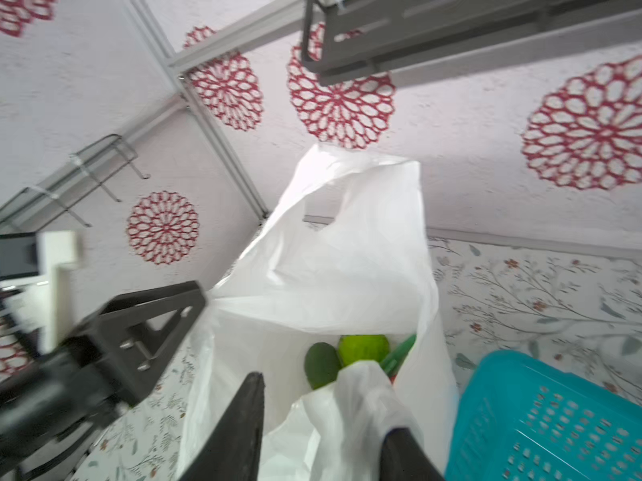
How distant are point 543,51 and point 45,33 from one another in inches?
29.79

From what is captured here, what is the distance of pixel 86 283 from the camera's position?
0.534 meters

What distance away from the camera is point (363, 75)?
1.088 ft

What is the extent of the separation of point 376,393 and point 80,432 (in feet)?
0.907

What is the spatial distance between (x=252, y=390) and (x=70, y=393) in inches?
6.91

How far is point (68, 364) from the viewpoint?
6.78 inches

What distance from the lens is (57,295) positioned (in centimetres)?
18.1

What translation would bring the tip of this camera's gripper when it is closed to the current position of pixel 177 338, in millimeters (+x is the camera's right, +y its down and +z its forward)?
(-112, 25, 119)

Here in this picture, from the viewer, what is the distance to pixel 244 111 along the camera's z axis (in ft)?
2.005

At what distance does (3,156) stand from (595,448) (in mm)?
856

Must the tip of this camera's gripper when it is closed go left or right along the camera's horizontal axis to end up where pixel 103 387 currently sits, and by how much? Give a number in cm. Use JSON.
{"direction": "left", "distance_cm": 14.3}

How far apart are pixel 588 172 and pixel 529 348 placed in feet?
0.806

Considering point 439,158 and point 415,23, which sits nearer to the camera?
point 415,23

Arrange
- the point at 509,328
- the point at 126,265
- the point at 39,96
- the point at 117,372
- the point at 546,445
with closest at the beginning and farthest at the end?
1. the point at 117,372
2. the point at 546,445
3. the point at 509,328
4. the point at 39,96
5. the point at 126,265

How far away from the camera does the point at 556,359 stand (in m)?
0.358

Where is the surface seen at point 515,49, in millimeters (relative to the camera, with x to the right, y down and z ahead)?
(237, -220, 333)

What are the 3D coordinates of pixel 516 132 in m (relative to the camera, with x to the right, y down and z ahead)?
(0.282, -0.147, 0.397)

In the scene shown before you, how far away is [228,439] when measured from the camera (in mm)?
65

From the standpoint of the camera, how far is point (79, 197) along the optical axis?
49.1cm

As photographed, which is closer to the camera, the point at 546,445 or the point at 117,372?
the point at 117,372

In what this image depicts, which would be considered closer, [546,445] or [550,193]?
[546,445]

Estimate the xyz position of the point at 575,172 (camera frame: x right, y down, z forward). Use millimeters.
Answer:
(366, -92, 397)

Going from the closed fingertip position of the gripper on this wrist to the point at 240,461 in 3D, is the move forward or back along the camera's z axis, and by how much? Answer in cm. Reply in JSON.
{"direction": "back", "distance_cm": 2.9}

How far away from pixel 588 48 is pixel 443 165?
0.210 meters

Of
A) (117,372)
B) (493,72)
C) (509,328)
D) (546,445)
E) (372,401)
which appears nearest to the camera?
(372,401)

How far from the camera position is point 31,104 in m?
0.438

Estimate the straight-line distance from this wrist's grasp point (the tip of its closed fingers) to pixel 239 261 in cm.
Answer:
18.1
